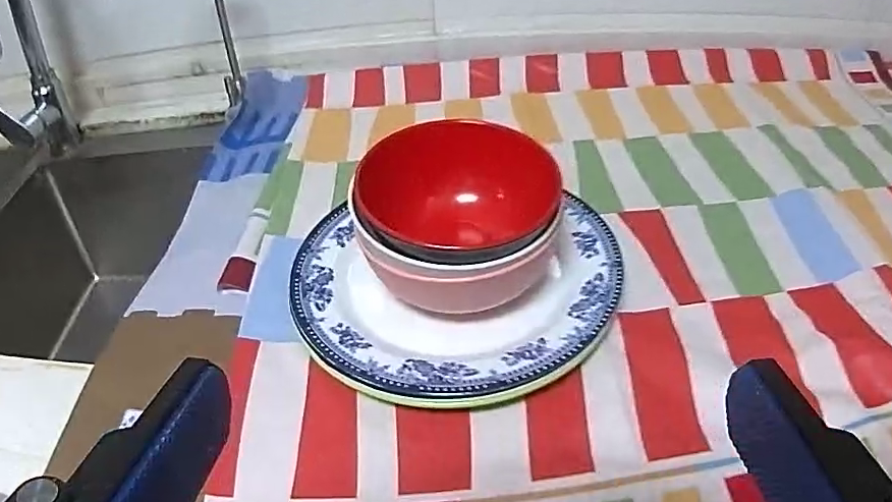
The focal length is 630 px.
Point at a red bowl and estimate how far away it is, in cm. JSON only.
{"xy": [448, 182], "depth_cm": 40.8}
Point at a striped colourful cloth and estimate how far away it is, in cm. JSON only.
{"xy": [788, 210], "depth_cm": 48.1}
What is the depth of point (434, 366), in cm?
34.7
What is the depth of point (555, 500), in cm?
29.2
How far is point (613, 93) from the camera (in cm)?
67.3
